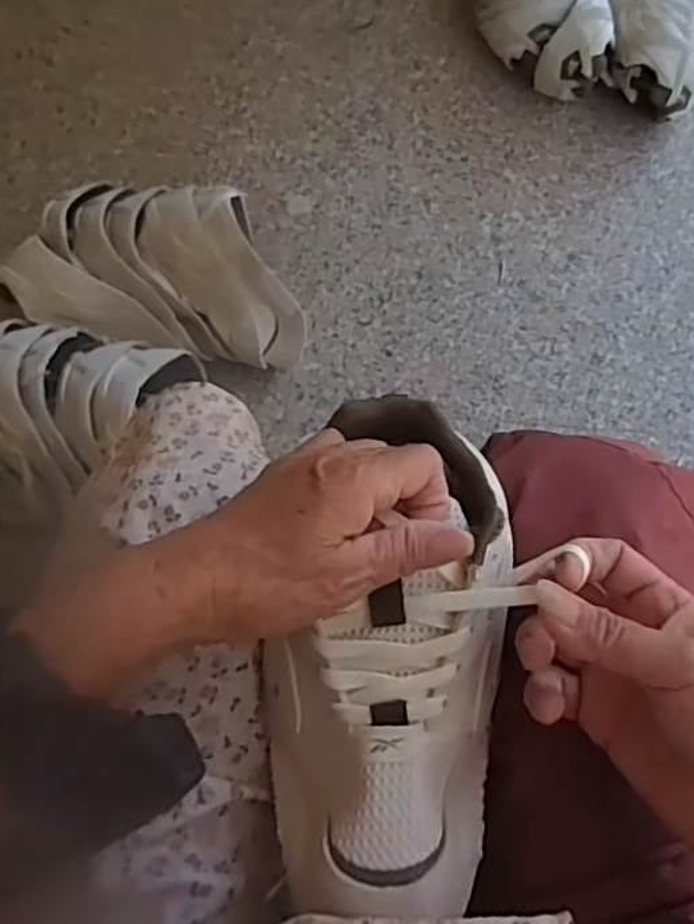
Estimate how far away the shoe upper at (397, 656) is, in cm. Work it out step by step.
Edges: (407, 396), (351, 917)
Real size ≈ 23.9 cm
Apparent size = √((407 − 351)² + (917 − 396)²) = 524 px
Focal length ≈ 750 px
Distance from the camera = focal length × real size / apparent size = 750 × 23.9 / 524 = 34.2 cm
